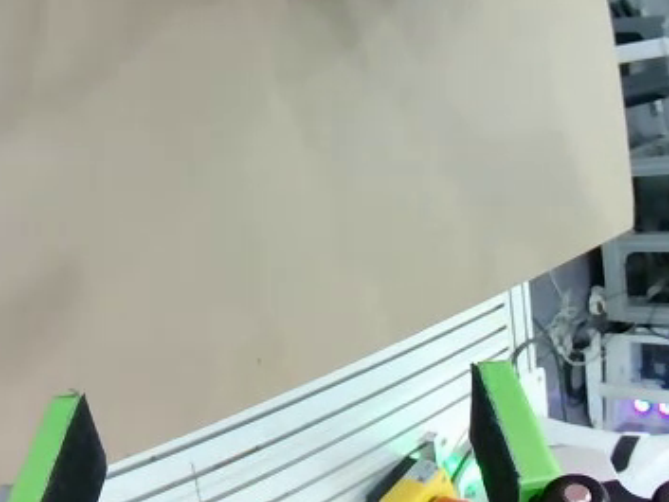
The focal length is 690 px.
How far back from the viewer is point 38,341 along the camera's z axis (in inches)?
13.89

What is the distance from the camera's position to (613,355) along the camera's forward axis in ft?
8.659

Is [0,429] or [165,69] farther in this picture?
[165,69]

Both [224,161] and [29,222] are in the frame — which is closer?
[29,222]

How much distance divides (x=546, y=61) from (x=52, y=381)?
0.576 m

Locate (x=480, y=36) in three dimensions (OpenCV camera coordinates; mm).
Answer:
(138, -197, 612)

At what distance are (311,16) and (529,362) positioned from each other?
617 mm

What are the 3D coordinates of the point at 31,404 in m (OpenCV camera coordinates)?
(-0.165, 0.087, 0.350)

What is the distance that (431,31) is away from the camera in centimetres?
56.5

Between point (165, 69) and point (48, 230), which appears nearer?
point (48, 230)

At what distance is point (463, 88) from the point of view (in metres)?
0.595

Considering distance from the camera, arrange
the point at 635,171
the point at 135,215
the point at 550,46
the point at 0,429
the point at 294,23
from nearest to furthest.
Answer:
the point at 0,429 < the point at 135,215 < the point at 294,23 < the point at 550,46 < the point at 635,171

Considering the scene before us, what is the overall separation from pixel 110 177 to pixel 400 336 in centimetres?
26.9

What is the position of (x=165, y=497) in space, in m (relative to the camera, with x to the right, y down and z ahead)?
(-0.142, 0.215, 0.561)

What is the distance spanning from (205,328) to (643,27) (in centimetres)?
252.7

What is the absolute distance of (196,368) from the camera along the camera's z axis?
16.59 inches

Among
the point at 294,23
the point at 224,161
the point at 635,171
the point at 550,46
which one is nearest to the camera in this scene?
the point at 224,161

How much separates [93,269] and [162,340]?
0.062 metres

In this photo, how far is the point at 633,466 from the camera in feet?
2.229

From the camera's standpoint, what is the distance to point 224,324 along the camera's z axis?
435mm

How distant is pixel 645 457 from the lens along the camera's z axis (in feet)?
2.239

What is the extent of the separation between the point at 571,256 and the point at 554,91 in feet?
0.586

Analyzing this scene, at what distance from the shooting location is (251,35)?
441 millimetres
